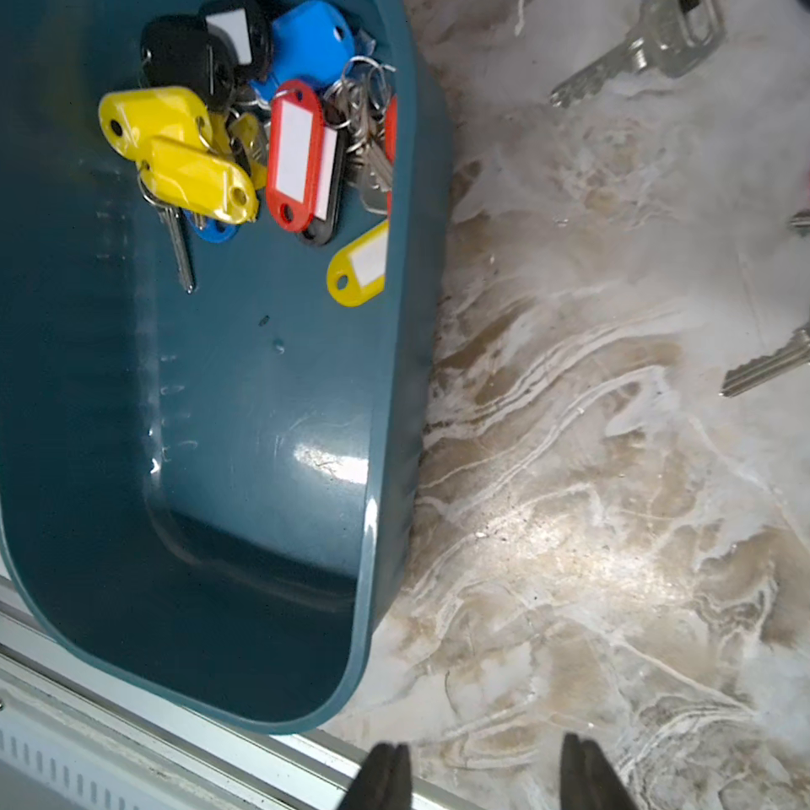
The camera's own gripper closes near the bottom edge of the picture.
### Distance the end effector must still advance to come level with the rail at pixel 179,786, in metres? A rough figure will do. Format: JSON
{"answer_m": 0.15}

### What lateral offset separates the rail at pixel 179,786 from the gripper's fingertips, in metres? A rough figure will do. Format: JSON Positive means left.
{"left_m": 0.18}

